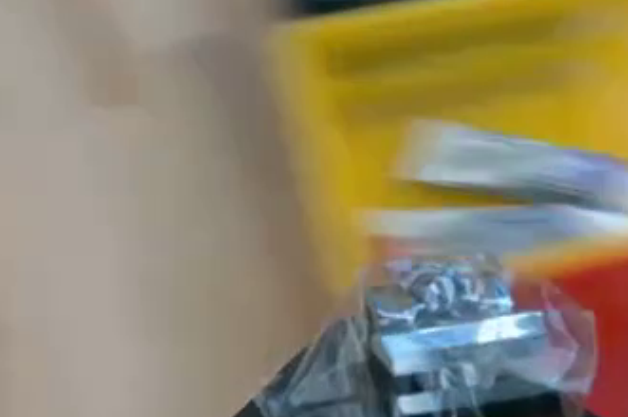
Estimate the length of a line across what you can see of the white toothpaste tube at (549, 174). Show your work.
Physical span ≈ 2.2 cm
Opposite edges: (545, 199), (554, 147)
Span in the image = √((554 − 545)² + (199 − 147)²) = 53 px
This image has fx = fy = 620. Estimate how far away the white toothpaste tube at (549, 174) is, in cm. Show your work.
Distance from the camera = focal length × physical span ÷ span in the image = 620 × 2.2 ÷ 53 = 25.7 cm
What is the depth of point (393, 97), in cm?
25.5
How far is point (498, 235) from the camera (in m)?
0.225
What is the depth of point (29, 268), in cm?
24.1
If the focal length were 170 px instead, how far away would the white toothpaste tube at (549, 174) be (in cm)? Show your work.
Distance from the camera = focal length × physical span ÷ span in the image = 170 × 2.2 ÷ 53 = 7.1 cm
